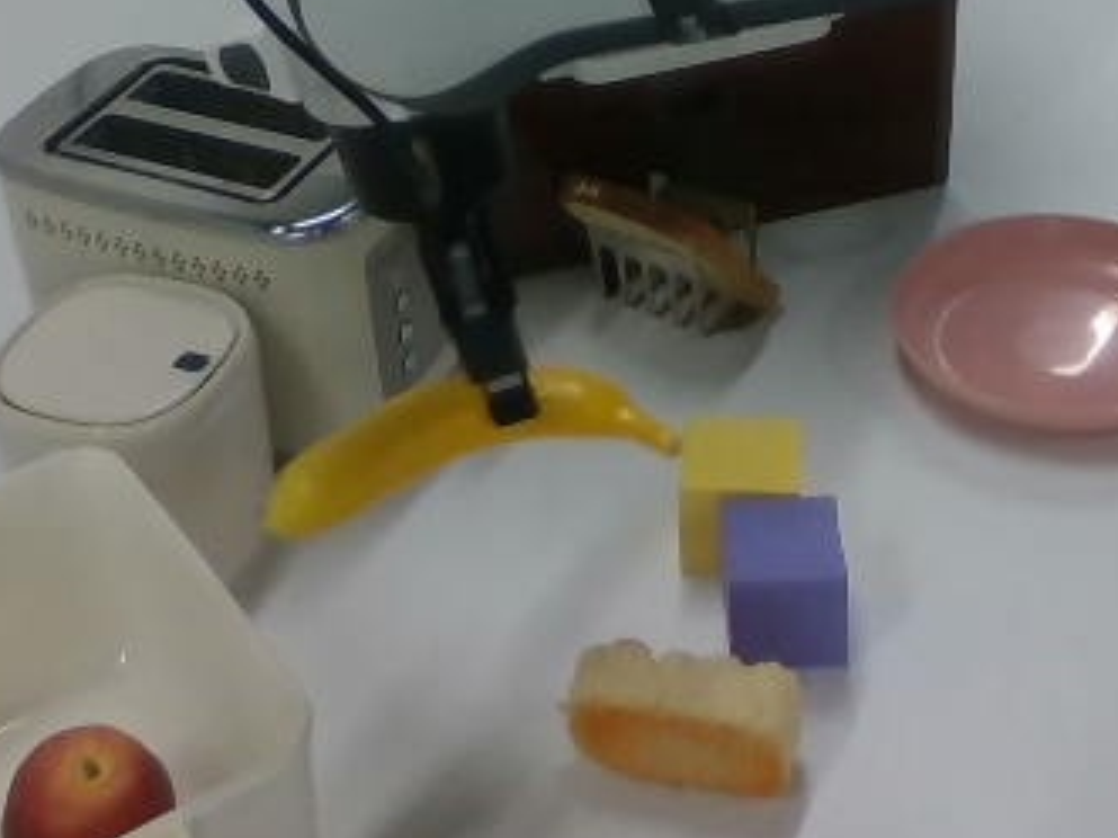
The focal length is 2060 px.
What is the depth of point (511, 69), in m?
0.693
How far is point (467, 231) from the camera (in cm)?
87.2
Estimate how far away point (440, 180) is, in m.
0.858
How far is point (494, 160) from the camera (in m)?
0.870
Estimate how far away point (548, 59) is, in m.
0.688
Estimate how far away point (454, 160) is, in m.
0.856
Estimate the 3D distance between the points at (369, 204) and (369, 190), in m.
0.008
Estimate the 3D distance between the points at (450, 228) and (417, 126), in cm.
4.5
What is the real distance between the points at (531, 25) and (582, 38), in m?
0.017
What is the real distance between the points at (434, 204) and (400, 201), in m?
0.014
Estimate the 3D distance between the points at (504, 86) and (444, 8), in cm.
4.2
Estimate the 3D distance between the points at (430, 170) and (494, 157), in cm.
3.1
